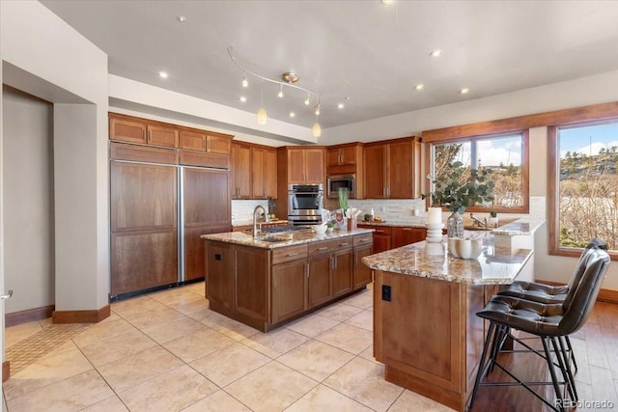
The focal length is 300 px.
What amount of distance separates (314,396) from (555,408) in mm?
1386

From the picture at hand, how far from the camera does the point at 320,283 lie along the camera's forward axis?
3271mm

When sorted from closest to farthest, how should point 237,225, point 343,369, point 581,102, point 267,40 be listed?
1. point 343,369
2. point 267,40
3. point 581,102
4. point 237,225

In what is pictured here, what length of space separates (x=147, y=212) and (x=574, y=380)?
4456 millimetres

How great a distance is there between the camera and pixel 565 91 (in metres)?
3.88

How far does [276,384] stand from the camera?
2.04 m

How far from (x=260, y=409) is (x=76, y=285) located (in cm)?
245

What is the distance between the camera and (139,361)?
2.33 meters

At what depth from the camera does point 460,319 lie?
1.71m

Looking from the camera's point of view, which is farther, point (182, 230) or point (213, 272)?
point (182, 230)

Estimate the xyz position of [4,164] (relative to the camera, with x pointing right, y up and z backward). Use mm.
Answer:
(-3058, 417, -2996)

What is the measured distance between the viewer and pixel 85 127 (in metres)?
3.00

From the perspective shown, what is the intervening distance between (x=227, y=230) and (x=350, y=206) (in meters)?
2.56

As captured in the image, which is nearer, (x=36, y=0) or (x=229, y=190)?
(x=36, y=0)

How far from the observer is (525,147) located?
4.23 metres

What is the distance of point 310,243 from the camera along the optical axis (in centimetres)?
311

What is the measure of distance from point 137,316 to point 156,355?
100cm

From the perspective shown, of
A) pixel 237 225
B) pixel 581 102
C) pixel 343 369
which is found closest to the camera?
pixel 343 369

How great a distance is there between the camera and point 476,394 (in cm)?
182

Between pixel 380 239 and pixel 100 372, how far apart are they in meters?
4.10

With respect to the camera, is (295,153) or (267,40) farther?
(295,153)

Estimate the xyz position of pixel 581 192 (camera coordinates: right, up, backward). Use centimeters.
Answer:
(359, 18, -393)

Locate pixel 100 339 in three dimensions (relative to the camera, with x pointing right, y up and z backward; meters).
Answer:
(-1.88, -1.20, -2.70)
